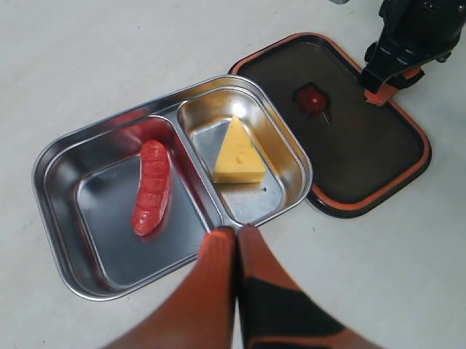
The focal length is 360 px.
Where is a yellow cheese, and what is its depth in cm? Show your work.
Position in the image: (239, 153)
Edges: (238, 183), (243, 127)
Apparent span = √((243 - 238)² + (183 - 127)²) = 56 px
Physical span ≈ 5.7 cm
Depth = focal length × physical span / apparent span = 360 × 5.7 / 56 = 36.6 cm
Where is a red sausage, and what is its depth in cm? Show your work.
Position in the image: (151, 186)
Edges: (138, 187), (170, 191)
Apparent span = √((170 - 138)² + (191 - 187)²) = 32 px
Physical span ≈ 3.0 cm
Depth = focal length × physical span / apparent span = 360 × 3.0 / 32 = 33.8 cm
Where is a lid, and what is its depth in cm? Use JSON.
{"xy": [364, 145], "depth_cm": 39.4}
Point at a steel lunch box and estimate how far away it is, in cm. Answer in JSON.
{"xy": [51, 219], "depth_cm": 29.2}
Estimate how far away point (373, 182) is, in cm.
37.2
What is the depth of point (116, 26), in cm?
47.5
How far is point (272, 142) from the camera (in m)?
0.360
